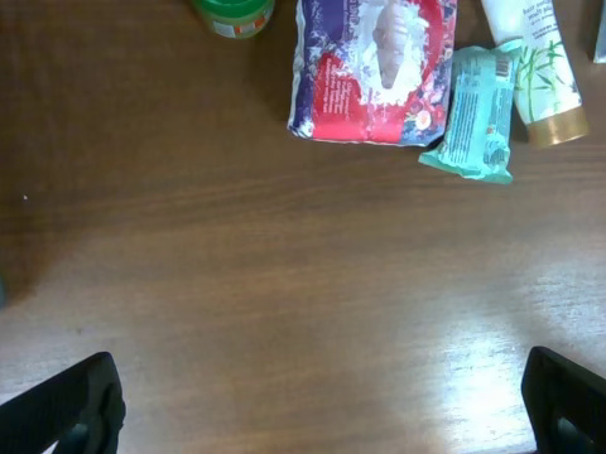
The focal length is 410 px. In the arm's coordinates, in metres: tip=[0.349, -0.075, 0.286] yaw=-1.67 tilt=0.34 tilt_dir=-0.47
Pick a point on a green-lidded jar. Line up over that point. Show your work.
Green-lidded jar: at (237, 18)
Where the gripper would land: (284, 220)
Offset right in the image ≈ -0.035 m
Offset up in the image ≈ 0.155 m
Image right, in the arm's axes = (cos(yaw), sin(yaw)) = (cos(-1.67), sin(-1.67)) = (-0.099, -0.995)
Image up, in the arm's axes = (-sin(yaw), cos(yaw)) = (0.995, -0.099)
Move = offset right * image right + offset up * image up = -0.035 * (-0.099, -0.995) + 0.155 * (0.995, -0.099) = (0.158, 0.019) m
Target = tip + move = (0.349, -0.075) + (0.158, 0.019) = (0.507, -0.056) m
Distance to move = sqrt(0.158^2 + 0.019^2) = 0.159 m
Lined up already (within 0.02 m)? 0.159 >= 0.02, so no
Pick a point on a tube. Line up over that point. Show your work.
Tube: at (543, 93)
Where the gripper would land: (284, 220)
Offset right in the image ≈ 0.224 m
Offset up in the image ≈ 0.116 m
Image right, in the arm's axes = (cos(yaw), sin(yaw)) = (cos(-1.67), sin(-1.67)) = (-0.099, -0.995)
Image up, in the arm's axes = (-sin(yaw), cos(yaw)) = (0.995, -0.099)
Move = offset right * image right + offset up * image up = 0.224 * (-0.099, -0.995) + 0.116 * (0.995, -0.099) = (0.093, -0.234) m
Target = tip + move = (0.349, -0.075) + (0.093, -0.234) = (0.442, -0.309) m
Distance to move = sqrt(0.093^2 + (-0.234)^2) = 0.252 m
Lined up already (within 0.02 m)? 0.252 >= 0.02, so no
